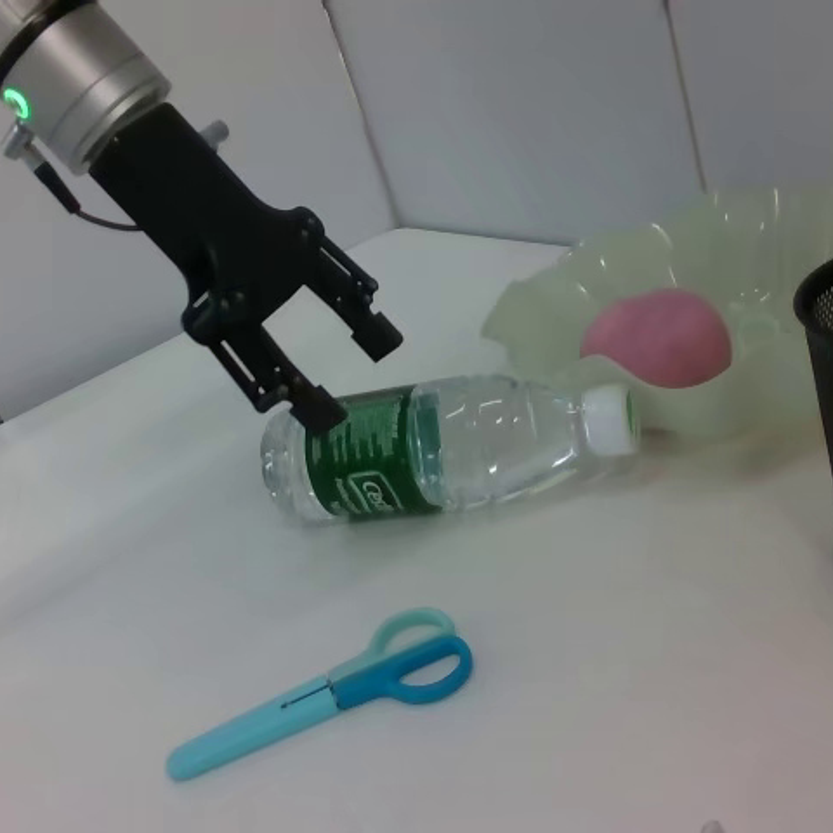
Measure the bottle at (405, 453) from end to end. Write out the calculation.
Real size ~ 17.9 cm
Edges: (264, 479), (633, 412)
Apparent size = sqrt((633 - 264)**2 + (479 - 412)**2) = 375 px
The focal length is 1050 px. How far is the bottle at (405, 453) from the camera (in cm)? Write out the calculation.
Distance from the camera = focal length * real size / apparent size = 1050 * 17.9 / 375 = 50.1 cm
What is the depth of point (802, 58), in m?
0.538
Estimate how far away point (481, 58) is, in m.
0.769
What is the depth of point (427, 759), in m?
0.366
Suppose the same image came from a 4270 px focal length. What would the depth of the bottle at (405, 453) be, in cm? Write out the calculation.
Distance from the camera = focal length * real size / apparent size = 4270 * 17.9 / 375 = 203.8 cm
